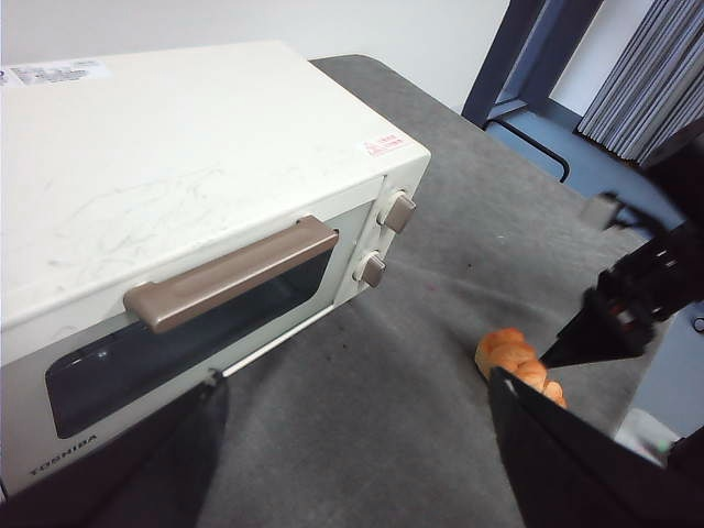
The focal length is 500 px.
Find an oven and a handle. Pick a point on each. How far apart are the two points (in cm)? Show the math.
Oven: at (166, 198), depth ~ 29.7 cm
Handle: at (232, 274), depth ~ 28.5 cm
Offset across the image ~ 6.1 cm
Depth offset = 29.7 - 28.5 = 1.2 cm
Straight-line distance = sqrt(offset across the image**2 + depth offset**2) = sqrt(6.1**2 + 1.2**2) = 6.2 cm
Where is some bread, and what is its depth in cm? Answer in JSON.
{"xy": [517, 361], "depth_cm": 49.9}
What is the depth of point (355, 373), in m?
0.50
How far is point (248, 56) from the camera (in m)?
0.47
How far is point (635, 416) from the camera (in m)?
0.57
